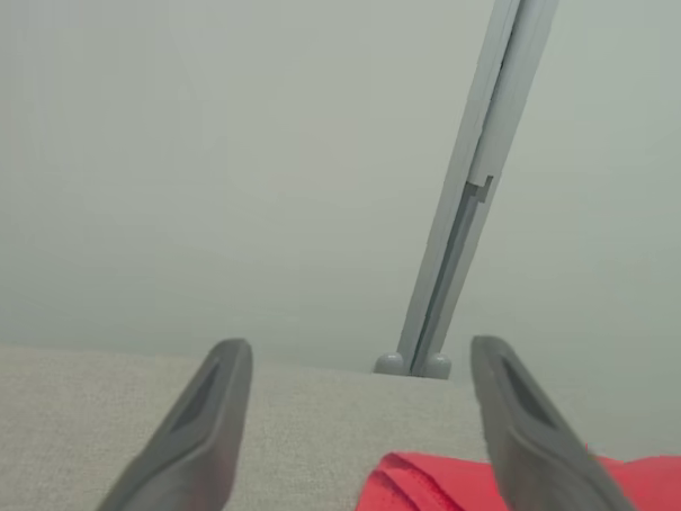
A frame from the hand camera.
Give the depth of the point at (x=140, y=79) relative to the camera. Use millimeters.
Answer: 587mm
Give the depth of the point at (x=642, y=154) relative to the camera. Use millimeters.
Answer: 741mm
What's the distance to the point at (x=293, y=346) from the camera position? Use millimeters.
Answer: 737mm
